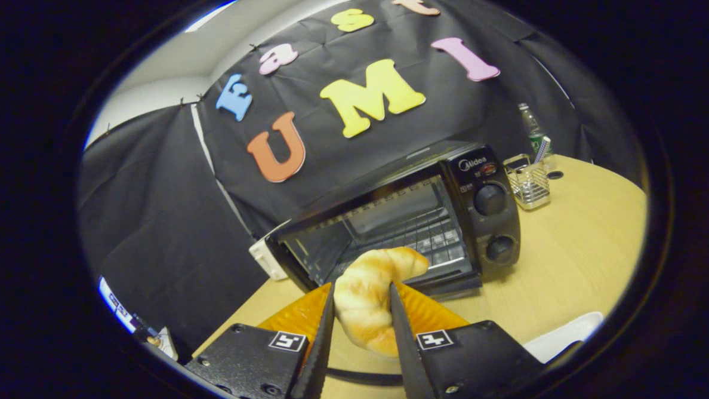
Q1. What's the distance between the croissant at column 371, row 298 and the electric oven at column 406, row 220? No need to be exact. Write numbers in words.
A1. thirty-three centimetres

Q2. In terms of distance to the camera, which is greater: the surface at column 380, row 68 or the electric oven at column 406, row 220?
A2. the surface at column 380, row 68

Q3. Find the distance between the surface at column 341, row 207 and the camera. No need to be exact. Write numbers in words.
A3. twenty-two centimetres

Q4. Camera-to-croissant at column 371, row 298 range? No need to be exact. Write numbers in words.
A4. eleven centimetres

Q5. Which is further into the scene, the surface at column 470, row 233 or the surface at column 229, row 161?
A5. the surface at column 229, row 161

